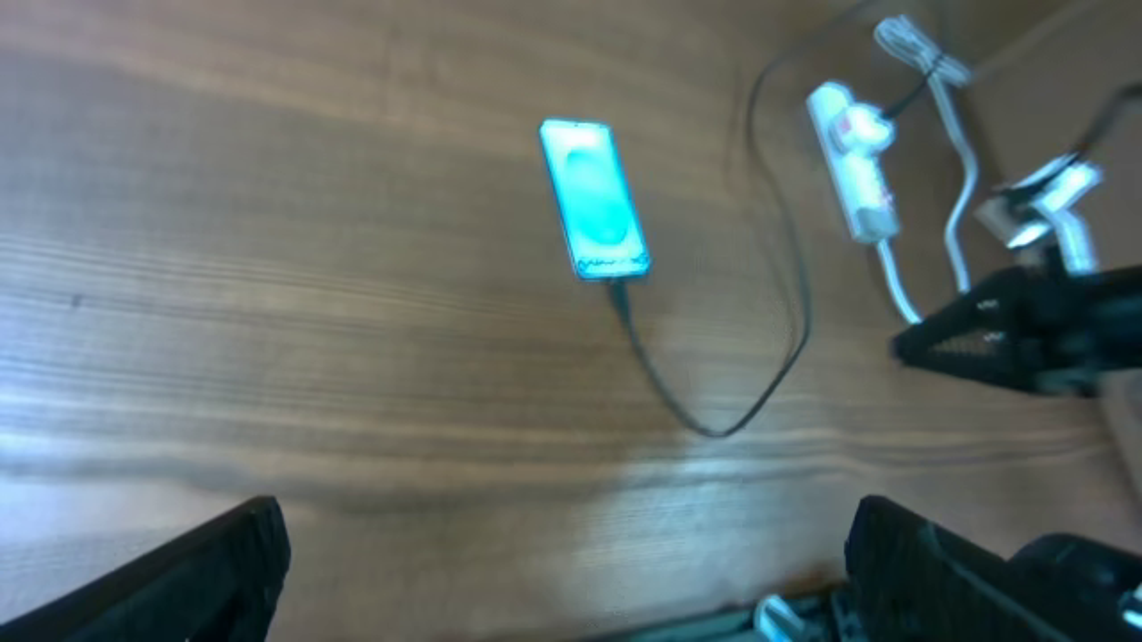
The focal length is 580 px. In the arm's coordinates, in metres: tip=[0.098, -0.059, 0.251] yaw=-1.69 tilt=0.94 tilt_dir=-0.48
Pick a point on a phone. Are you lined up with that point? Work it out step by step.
Phone: at (609, 250)
Spot straight below the gripper: (353, 551)
Error right in the image ≈ 0.163 m
Error up in the image ≈ 0.231 m
Image right, in the arm's axes = (cos(yaw), sin(yaw)) = (cos(-1.69), sin(-1.69)) = (-0.119, -0.993)
Image up, in the arm's axes = (-sin(yaw), cos(yaw)) = (0.993, -0.119)
Move = error right × image right + error up × image up = 0.163 × (-0.119, -0.993) + 0.231 × (0.993, -0.119) = (0.210, -0.189) m
New position = tip + move = (0.098, -0.059) + (0.210, -0.189) = (0.308, -0.248) m
Distance to move = √(0.210² + (-0.189)²) = 0.283 m
Lined up (within 0.02 m)? 0.283 ≥ 0.02, so no
